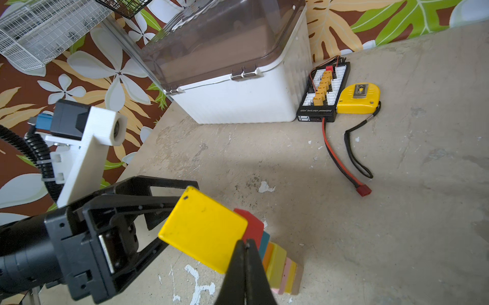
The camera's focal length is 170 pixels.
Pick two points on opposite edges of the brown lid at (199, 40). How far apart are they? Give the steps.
Actual span ≈ 32.4 cm
Endpoints: (141, 54), (298, 18)
Span in the image = √((298 − 141)² + (54 − 18)²) = 161 px
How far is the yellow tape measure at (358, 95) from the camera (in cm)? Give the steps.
Actual span ≈ 5.2 cm
Endpoints: (358, 83), (358, 113)
Span in the image = 113 − 83 = 30 px
Depth = focal length × actual span / span in the image = 170 × 5.2 / 30 = 29.5 cm
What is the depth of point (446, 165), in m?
0.203
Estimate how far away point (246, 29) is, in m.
0.236
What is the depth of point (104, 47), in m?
0.607
